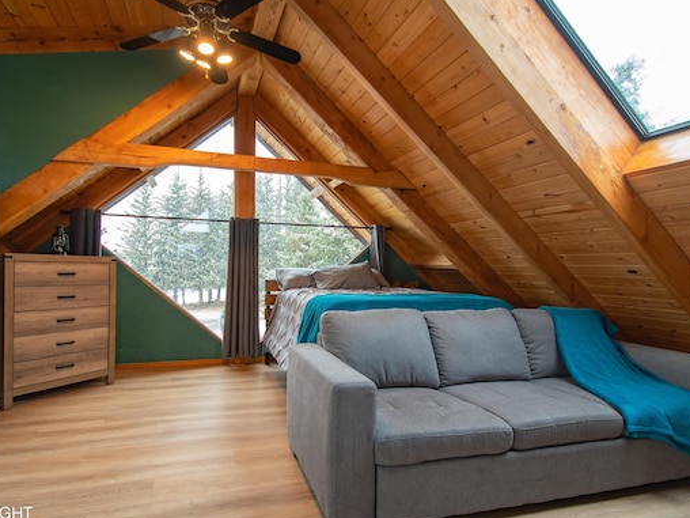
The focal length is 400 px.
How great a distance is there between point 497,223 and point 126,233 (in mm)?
3325

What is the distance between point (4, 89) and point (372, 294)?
9.90 feet

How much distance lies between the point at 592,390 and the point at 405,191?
83.0 inches

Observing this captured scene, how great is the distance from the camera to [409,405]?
6.04 feet

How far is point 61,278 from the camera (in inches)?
115

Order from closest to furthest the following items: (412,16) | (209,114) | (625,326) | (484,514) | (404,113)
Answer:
(484,514)
(412,16)
(404,113)
(625,326)
(209,114)

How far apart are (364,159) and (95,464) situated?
2831 millimetres

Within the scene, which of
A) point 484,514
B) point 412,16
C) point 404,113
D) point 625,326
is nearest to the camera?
point 484,514

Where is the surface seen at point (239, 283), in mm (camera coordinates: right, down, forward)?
(-1057, 241, 3959)

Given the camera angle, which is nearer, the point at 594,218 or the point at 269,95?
the point at 594,218

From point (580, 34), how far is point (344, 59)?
1.27m

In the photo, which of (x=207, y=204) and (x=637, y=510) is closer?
(x=637, y=510)

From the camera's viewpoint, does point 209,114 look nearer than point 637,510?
No

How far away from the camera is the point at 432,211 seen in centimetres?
376

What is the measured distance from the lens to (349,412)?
4.93 feet

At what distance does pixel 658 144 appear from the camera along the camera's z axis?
2116 mm

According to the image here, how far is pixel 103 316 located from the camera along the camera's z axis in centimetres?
319

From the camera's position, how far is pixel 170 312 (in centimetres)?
387

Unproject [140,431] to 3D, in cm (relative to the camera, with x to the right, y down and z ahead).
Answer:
(-122, 103, 235)

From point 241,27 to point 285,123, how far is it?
1.34 metres

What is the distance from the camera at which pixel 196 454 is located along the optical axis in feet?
6.87

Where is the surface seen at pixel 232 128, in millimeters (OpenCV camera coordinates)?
(-1199, -1388, 4179)

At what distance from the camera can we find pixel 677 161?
196 cm
